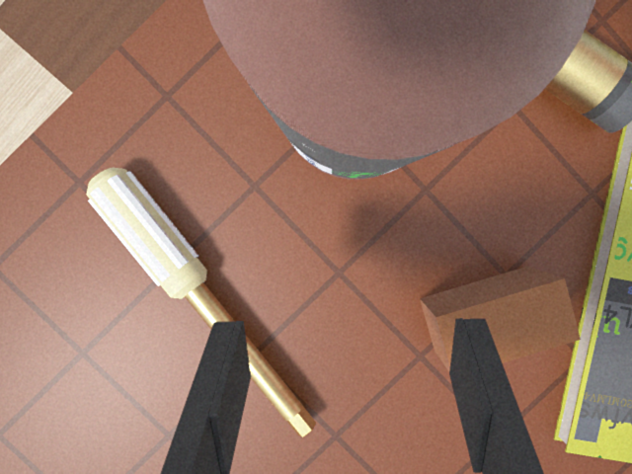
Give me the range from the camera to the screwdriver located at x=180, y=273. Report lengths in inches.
8.3 in
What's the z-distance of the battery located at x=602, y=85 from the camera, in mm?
194 mm
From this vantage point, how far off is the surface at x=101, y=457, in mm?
237 mm
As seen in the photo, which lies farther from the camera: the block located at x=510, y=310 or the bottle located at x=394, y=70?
the block
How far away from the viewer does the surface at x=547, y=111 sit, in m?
0.219 m
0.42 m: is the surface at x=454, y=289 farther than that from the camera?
nope
